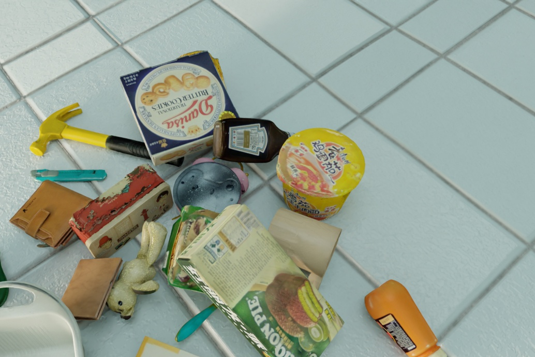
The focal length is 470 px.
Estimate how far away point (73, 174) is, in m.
0.896
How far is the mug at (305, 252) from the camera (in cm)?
76.3
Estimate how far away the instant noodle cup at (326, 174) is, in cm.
80.8
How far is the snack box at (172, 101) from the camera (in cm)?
89.0
